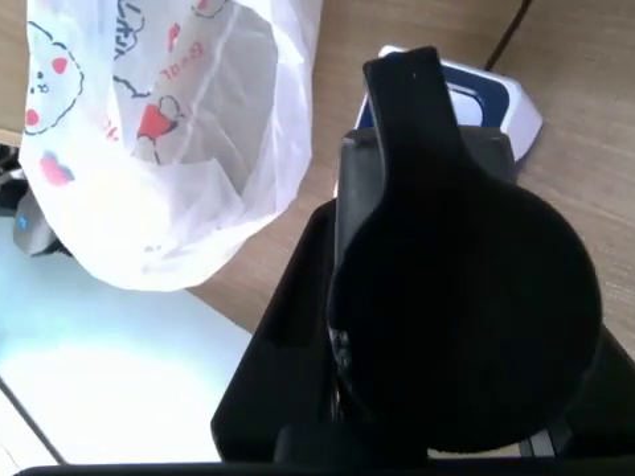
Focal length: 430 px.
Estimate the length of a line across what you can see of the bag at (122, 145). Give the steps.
Actual size ≈ 22.0 cm
Opposite edges: (21, 145), (310, 145)
Size in pixels = 310 − 21 = 289 px
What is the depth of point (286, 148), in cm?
32.4
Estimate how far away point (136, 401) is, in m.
1.537
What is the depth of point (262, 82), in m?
0.395
